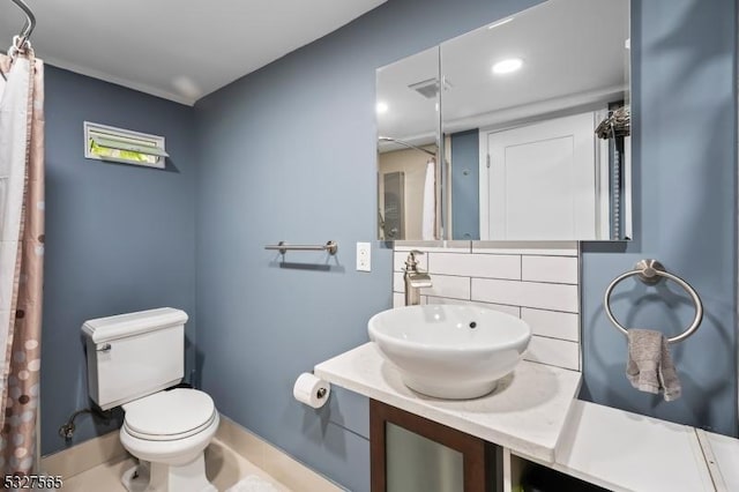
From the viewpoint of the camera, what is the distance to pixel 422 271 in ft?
4.40

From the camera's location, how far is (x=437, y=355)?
78 cm

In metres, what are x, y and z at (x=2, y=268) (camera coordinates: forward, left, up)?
(1.32, 1.38, -0.08)

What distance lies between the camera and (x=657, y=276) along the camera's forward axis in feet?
3.06

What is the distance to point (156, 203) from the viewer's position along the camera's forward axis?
7.54ft

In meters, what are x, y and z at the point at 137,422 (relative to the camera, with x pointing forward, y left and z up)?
(1.63, 1.08, -0.82)

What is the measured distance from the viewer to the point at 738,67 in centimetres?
84

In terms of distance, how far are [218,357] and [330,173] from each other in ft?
4.89

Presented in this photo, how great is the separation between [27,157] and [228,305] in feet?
3.99

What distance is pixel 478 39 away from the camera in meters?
1.22

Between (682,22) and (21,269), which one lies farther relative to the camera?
(21,269)

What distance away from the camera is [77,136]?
198cm

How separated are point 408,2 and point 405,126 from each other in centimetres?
49

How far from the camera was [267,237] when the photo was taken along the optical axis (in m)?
2.00

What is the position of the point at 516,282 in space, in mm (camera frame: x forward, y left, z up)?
(1168, -492, -122)

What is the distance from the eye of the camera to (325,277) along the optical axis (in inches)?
68.0

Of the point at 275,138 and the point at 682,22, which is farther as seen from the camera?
the point at 275,138

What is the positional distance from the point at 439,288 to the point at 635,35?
37.7 inches

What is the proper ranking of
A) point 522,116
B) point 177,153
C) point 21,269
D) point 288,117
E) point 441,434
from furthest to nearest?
1. point 177,153
2. point 288,117
3. point 21,269
4. point 522,116
5. point 441,434

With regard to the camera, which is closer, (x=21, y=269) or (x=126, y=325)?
(x=21, y=269)

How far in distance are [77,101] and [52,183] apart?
0.50m

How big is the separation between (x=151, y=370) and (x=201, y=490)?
2.25 feet

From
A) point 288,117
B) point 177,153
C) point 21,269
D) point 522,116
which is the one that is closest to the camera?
point 522,116
